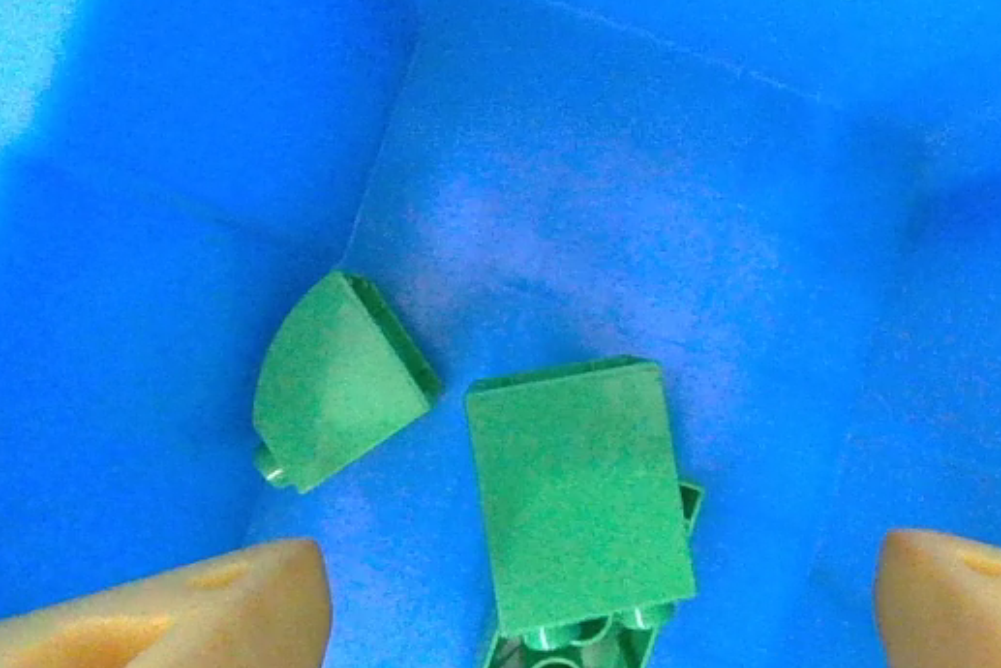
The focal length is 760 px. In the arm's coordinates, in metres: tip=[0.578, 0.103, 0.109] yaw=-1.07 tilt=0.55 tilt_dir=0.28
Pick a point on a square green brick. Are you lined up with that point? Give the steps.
Square green brick: pixel (574, 448)
Spot straight below the gripper: (582, 529)
Offset right in the image ≈ -0.001 m
Offset up in the image ≈ 0.013 m
Image right, in the arm's axes = (cos(yaw), sin(yaw)) = (cos(-1.07), sin(-1.07)) = (0.480, -0.877)
Image up, in the arm's axes = (-sin(yaw), cos(yaw)) = (0.877, 0.480)
Move = offset right × image right + offset up × image up = -0.001 × (0.480, -0.877) + 0.013 × (0.877, 0.480) = (0.011, 0.007) m
Target = tip + move = (0.578, 0.103) + (0.011, 0.007) = (0.589, 0.110) m
Length of the move = √(0.011² + 0.007²) = 0.013 m
Lined up (within 0.02 m)? 0.013 < 0.02, so yes
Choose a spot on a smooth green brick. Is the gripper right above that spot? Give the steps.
Smooth green brick: pixel (345, 380)
Spot straight below the gripper: (582, 529)
Offset right in the image ≈ -0.041 m
Offset up in the image ≈ 0.023 m
Image right, in the arm's axes = (cos(yaw), sin(yaw)) = (cos(-1.07), sin(-1.07)) = (0.480, -0.877)
Image up, in the arm's axes = (-sin(yaw), cos(yaw)) = (0.877, 0.480)
Move = offset right × image right + offset up × image up = -0.041 × (0.480, -0.877) + 0.023 × (0.877, 0.480) = (0.000, 0.047) m
Target = tip + move = (0.578, 0.103) + (0.000, 0.047) = (0.578, 0.150) m
Length of the move = √(0.000² + 0.047²) = 0.047 m
Lined up (within 0.02 m)? 0.047 ≥ 0.02, so no
